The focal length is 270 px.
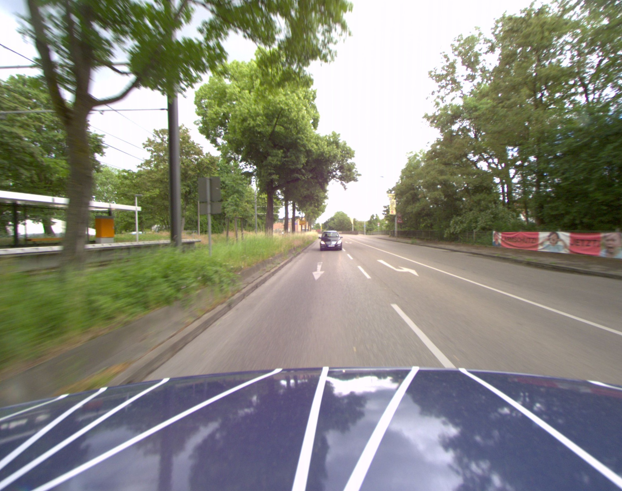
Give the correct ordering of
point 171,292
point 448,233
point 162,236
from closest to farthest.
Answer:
1. point 171,292
2. point 448,233
3. point 162,236

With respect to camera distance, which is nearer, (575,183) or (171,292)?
(171,292)

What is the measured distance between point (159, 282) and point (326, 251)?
16765mm

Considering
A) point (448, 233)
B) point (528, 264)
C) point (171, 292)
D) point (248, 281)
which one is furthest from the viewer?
point (448, 233)

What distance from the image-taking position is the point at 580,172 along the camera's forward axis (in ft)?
36.5

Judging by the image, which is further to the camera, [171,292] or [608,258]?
[608,258]

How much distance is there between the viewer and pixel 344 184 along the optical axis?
22.8 meters

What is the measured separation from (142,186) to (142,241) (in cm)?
906

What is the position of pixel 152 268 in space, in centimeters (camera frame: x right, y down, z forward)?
(-334, 49, 591)

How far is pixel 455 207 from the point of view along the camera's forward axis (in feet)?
83.4

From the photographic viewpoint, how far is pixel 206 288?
592 cm

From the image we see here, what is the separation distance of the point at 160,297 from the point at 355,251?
16162 mm

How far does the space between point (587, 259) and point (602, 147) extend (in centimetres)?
540

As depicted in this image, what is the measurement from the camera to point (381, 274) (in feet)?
31.1

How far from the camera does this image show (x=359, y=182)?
73.4ft

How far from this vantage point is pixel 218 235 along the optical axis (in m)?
40.1

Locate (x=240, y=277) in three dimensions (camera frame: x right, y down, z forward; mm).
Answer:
(-1968, 899, 7758)

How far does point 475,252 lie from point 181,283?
16.3 m

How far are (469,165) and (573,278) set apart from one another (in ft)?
56.5

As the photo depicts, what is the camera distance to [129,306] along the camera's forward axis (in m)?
4.35

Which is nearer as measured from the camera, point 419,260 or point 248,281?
point 248,281

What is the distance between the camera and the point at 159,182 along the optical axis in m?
33.4

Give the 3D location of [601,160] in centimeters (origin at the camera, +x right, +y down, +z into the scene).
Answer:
(1175, -342, 992)
